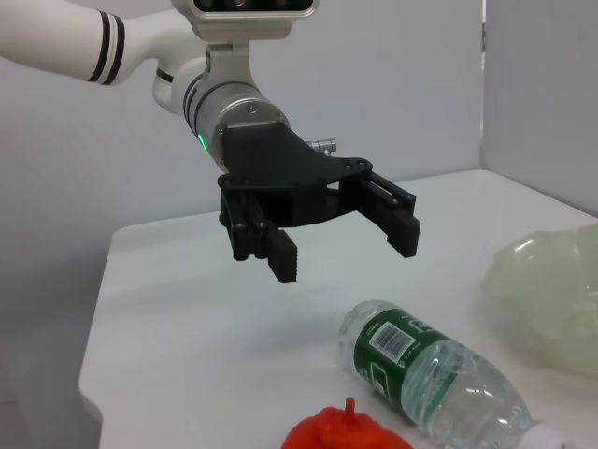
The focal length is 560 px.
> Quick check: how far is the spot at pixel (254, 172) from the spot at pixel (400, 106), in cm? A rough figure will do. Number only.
61
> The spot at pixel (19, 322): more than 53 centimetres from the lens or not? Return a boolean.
true
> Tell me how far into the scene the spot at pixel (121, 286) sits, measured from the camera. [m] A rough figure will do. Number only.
0.65
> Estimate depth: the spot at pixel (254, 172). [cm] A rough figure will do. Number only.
32
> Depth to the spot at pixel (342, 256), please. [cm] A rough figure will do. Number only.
67
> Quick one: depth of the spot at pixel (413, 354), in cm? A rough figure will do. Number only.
38
